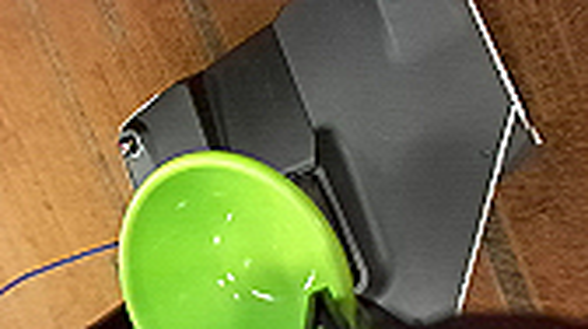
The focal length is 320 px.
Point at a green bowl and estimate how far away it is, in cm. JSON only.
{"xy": [229, 236], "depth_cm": 15.9}
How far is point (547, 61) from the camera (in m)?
0.54
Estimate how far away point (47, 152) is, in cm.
126.9
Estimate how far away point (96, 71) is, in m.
1.03
